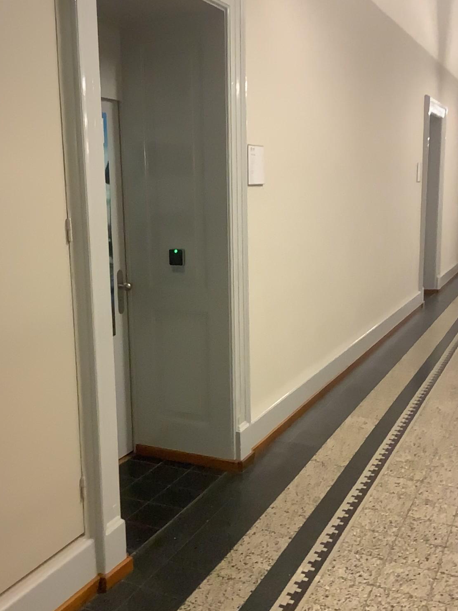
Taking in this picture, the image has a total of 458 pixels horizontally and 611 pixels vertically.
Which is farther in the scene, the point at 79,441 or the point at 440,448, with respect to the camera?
the point at 440,448

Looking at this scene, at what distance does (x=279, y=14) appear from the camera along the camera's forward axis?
383 cm

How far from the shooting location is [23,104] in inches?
80.6

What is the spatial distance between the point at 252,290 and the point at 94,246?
5.12 ft

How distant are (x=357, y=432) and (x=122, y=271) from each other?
1.74 m

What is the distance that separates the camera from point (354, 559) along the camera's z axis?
2.70m

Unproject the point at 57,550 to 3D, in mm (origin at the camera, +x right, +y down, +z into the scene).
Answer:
(-613, 874, 2351)

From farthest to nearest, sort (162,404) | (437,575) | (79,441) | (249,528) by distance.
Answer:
(162,404) → (249,528) → (437,575) → (79,441)

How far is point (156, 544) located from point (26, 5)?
7.01 ft

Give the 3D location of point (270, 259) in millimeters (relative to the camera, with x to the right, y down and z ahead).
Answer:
(250, -276, 3938)

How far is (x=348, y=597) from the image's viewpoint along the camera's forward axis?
2.46m

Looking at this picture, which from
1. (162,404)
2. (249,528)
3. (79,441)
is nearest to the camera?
(79,441)

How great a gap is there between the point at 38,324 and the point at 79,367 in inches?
10.4

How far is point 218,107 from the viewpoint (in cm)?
327

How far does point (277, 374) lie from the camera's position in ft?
13.7

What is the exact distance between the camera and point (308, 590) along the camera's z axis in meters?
2.50

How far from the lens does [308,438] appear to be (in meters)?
4.00

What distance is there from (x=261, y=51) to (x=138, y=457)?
2.39 meters

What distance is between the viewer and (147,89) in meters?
3.44

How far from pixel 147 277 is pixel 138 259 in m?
0.12

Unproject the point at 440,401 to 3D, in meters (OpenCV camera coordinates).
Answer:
(1.46, 0.66, 4.56)

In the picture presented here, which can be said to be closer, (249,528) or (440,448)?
(249,528)

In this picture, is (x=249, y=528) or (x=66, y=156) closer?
(x=66, y=156)
